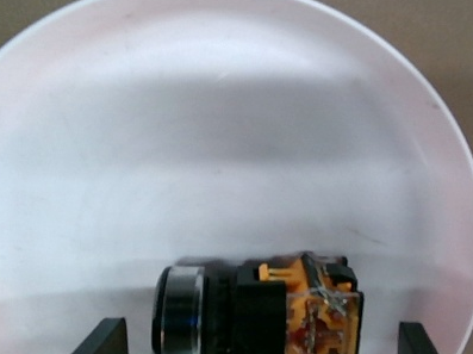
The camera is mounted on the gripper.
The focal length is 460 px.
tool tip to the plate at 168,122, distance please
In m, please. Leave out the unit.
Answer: 0.081
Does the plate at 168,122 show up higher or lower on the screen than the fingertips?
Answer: higher
